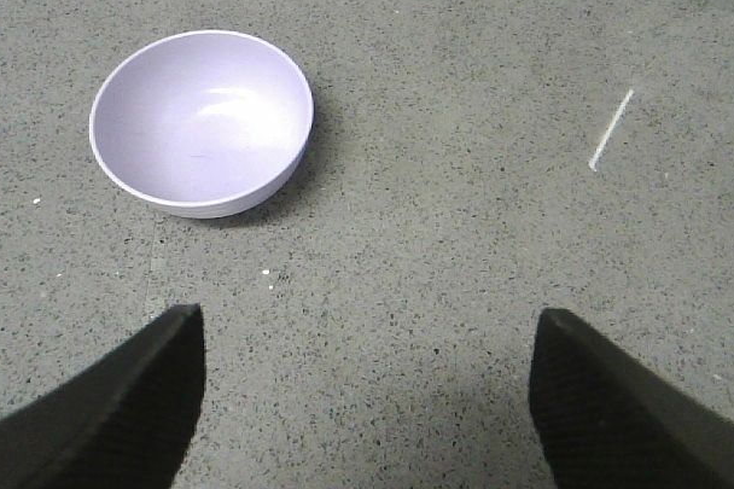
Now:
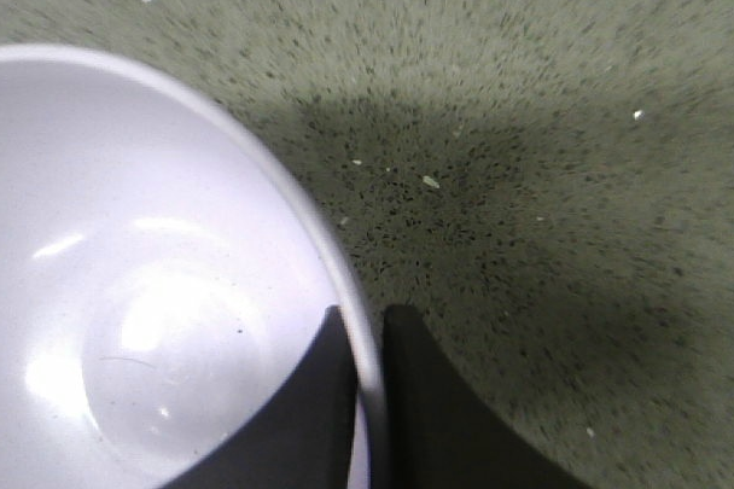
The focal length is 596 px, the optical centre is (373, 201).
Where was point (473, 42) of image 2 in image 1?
[352, 45]
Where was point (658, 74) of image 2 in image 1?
[448, 57]
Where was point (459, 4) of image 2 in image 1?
[344, 28]
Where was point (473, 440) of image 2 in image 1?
on the gripper
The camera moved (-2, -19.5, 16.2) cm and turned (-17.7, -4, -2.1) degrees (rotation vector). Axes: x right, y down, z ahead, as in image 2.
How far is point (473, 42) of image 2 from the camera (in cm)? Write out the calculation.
Same point in image 1: (352, 45)
Lens distortion: small
Without the rotation = (352, 45) rotated by (17.7, 4, 2.1) degrees = (404, -177)
Parallax in y = -177 − 42 = -219 px
Pixels from centre = -177 − 201 = -378 px
Depth = (focal length × move down − pixels from centre × move ahead) ÷ parallax = (596 × (-19.5) − (-378) × 16.2) ÷ (-219) = (-11622 − (-6123.6)) ÷ (-219) = -5498.4 ÷ (-219) = 25.1 cm
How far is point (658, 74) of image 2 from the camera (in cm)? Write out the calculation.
Same point in image 1: (448, 57)
Lens distortion: small
Without the rotation = (448, 57) rotated by (17.7, 4, 2.1) degrees = (514, -160)
Parallax in y = -160 − 74 = -234 px
Pixels from centre = -160 − 201 = -361 px
Depth = (focal length × move down − pixels from centre × move ahead) ÷ parallax = (596 × (-19.5) − (-361) × 16.2) ÷ (-234) = (-11622 − (-5848.2)) ÷ (-234) = -5773.8 ÷ (-234) = 24.7 cm
